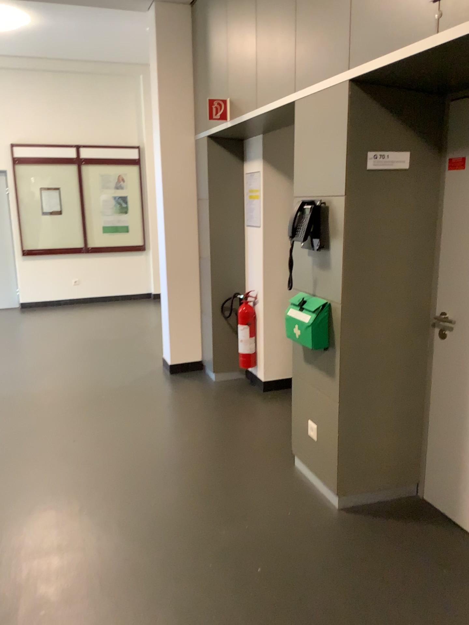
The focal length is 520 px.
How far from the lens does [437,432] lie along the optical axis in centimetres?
261

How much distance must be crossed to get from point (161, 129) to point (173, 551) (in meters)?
3.33

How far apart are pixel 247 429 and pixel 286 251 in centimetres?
136

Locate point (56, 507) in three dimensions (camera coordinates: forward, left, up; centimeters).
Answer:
(275, 94, -107)

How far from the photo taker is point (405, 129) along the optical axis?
7.77ft

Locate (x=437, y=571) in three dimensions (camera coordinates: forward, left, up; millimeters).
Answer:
(2246, -882, -1150)

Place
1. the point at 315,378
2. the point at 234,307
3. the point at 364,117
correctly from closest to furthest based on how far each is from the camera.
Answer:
the point at 364,117 → the point at 315,378 → the point at 234,307

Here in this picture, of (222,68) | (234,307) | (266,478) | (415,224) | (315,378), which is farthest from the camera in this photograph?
(234,307)

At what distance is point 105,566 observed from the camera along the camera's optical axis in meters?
2.30

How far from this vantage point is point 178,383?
464cm

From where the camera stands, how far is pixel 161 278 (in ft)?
15.3

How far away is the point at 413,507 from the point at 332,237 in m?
1.47

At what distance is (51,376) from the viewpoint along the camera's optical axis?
4.84 meters

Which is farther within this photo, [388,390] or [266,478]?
[266,478]

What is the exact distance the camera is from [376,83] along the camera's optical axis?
2260 millimetres

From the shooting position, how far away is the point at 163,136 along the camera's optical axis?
4.41 m

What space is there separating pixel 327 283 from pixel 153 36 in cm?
292

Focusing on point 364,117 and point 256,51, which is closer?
point 364,117

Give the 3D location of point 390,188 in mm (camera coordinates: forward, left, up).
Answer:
(2412, -731, 547)

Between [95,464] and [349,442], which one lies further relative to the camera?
[95,464]

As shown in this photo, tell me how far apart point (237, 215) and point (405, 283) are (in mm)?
2093

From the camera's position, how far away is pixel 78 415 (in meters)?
3.95

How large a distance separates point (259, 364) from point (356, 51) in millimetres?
2713
